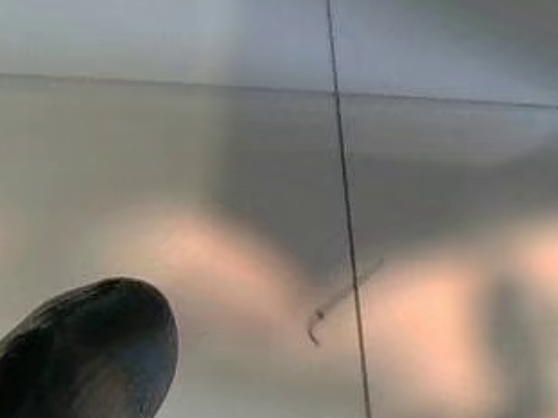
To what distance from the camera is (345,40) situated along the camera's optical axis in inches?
33.83

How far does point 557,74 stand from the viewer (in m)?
0.873

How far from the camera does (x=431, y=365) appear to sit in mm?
674

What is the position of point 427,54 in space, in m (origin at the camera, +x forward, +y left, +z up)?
(0.865, -0.175, 0.179)

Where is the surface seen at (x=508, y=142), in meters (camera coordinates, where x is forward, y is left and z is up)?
(0.840, -0.266, 0.076)

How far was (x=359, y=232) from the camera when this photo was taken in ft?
2.446

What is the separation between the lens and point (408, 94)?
83.6 cm

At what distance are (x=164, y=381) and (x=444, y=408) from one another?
598 mm

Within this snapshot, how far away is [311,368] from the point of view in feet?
2.160

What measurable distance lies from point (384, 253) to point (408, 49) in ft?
0.875

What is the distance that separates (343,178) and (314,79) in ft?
0.397

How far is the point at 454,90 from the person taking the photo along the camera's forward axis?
33.33 inches

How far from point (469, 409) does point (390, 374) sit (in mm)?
81

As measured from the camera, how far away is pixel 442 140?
2.722 feet

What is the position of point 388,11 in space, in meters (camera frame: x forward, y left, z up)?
(0.888, -0.132, 0.233)

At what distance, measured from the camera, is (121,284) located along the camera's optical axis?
0.097 meters
